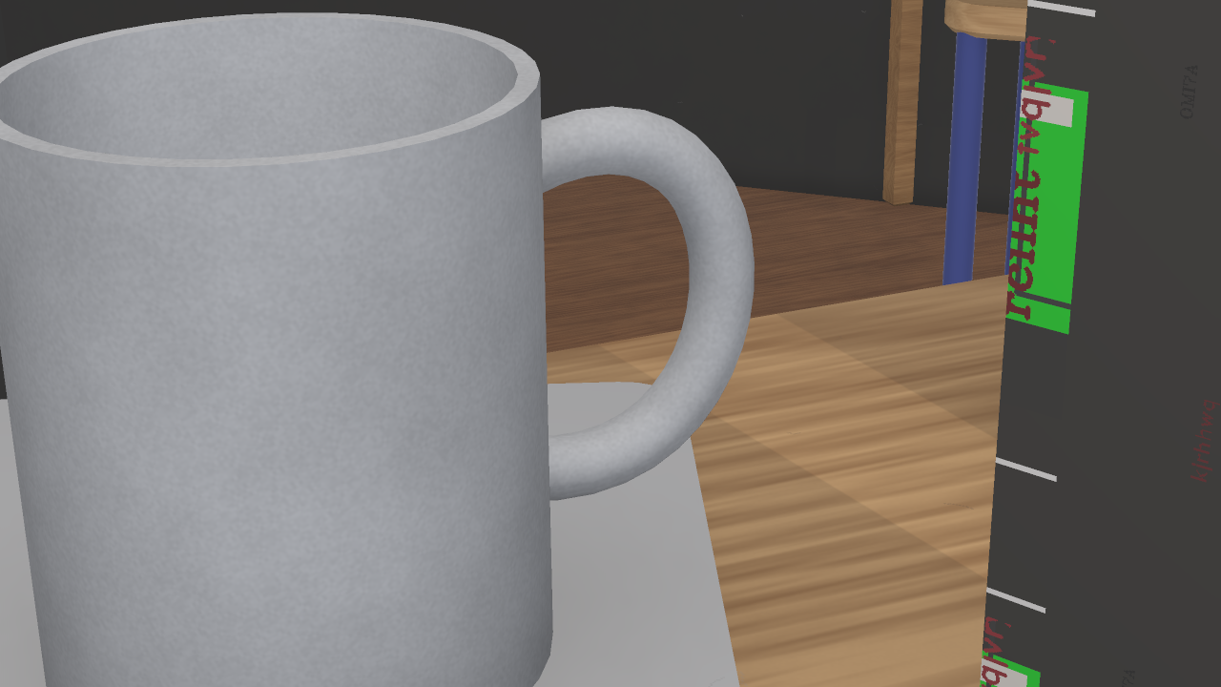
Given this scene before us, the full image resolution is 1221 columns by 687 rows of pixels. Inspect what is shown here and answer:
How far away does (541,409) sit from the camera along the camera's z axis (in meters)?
0.290

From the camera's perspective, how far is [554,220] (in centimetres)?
271.7

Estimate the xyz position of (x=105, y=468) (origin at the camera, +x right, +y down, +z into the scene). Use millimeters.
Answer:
(-64, 16, 263)

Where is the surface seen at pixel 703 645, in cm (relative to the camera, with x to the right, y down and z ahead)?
(1.4, 4.5, 31.0)

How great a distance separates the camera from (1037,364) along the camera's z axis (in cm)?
18.0

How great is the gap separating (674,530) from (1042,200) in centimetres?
17.6

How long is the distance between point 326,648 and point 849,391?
0.503 ft

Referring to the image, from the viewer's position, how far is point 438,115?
309 mm

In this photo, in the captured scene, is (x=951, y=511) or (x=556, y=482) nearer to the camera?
(x=556, y=482)

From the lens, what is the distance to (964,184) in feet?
6.340

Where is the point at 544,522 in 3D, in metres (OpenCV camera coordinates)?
(-0.010, 0.026, 0.297)

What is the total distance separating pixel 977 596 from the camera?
1.060 ft

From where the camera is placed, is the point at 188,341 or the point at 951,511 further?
the point at 951,511

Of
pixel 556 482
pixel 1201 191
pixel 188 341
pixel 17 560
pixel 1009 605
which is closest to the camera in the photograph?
pixel 1201 191

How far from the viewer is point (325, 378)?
25.6cm

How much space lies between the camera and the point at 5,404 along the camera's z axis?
393mm

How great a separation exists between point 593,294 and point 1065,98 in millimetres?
2303

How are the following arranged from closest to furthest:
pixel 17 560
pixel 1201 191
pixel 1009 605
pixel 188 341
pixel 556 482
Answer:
1. pixel 1201 191
2. pixel 1009 605
3. pixel 188 341
4. pixel 556 482
5. pixel 17 560

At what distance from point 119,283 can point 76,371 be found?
1.6 cm

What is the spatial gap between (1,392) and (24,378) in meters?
1.791

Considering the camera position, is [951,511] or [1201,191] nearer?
[1201,191]

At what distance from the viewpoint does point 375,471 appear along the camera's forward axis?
26.4cm

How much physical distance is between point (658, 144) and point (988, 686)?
0.125 m
